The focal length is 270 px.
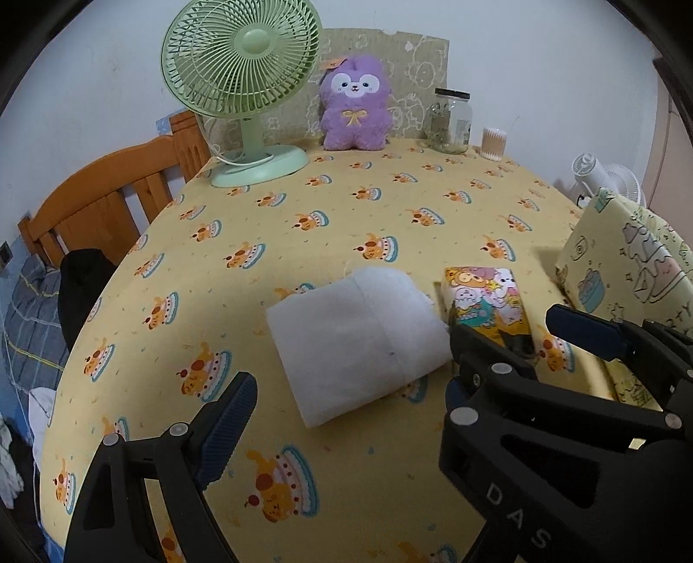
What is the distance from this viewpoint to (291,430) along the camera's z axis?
12.1 cm

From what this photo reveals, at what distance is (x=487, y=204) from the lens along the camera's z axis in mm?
289

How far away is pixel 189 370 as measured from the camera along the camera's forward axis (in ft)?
0.469

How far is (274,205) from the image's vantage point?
0.944ft

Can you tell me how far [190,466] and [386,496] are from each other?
0.085 meters

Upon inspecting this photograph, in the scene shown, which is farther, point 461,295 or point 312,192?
point 312,192

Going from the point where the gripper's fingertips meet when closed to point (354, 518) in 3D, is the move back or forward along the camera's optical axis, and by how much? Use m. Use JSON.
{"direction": "back", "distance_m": 0.040}

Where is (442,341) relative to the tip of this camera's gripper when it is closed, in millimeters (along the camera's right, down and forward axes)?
(50, -14, 5)

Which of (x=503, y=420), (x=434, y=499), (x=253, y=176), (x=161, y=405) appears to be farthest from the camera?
(x=253, y=176)

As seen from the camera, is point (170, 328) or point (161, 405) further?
point (170, 328)

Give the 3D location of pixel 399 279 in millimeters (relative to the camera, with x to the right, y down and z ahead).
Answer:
(29, -13, 153)

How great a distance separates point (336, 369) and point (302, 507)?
7.0cm

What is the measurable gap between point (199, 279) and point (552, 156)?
0.922m

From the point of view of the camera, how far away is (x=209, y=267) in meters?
0.212

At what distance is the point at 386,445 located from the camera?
0.377 ft

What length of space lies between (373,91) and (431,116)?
0.414 feet

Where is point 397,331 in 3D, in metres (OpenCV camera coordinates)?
(0.025, 0.014, 0.135)

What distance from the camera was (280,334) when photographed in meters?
0.134

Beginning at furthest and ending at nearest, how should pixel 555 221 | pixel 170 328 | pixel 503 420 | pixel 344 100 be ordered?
pixel 344 100, pixel 555 221, pixel 170 328, pixel 503 420

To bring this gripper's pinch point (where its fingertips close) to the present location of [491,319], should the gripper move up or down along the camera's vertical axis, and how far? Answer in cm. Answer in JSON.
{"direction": "up", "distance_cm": 2.5}

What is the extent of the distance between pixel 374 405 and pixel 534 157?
2.710 ft

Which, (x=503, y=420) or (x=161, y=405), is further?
(x=161, y=405)

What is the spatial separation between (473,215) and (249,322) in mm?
252

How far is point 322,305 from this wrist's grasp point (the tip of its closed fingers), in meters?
0.038

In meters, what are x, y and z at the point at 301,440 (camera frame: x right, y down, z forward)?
(-0.023, 0.067, 0.117)

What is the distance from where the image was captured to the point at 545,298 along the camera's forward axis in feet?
0.582

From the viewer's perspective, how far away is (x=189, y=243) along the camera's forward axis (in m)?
0.243
